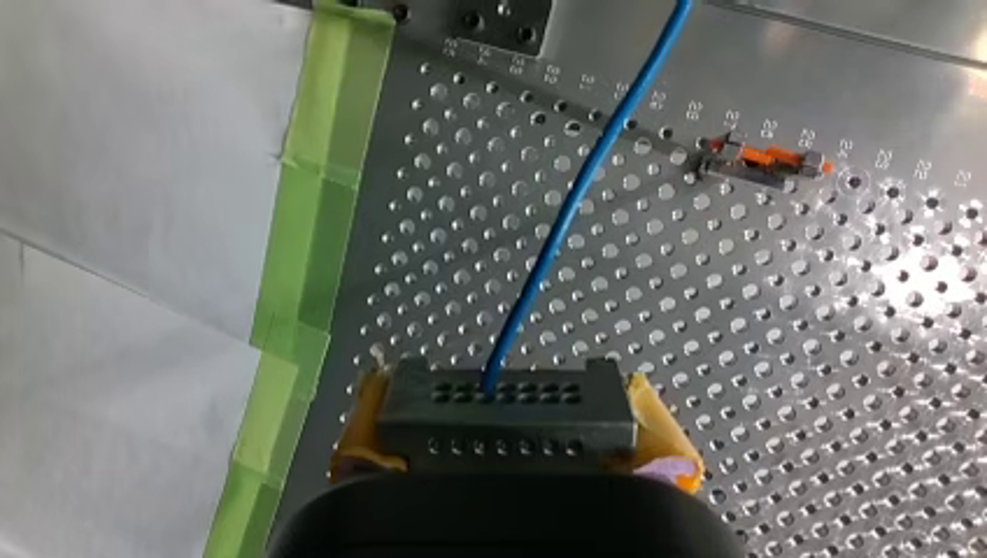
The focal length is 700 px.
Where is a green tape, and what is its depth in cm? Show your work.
Location: (327, 142)
Endpoints: (263, 278), (336, 293)
Apparent span = sqrt((336 - 263)**2 + (293 - 278)**2) = 75 px
True span ~ 4.8 cm
Depth = focal length * true span / apparent span = 700 * 4.8 / 75 = 44.8 cm
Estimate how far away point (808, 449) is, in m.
0.40
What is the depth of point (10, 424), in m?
0.52
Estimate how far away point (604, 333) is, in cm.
40.8
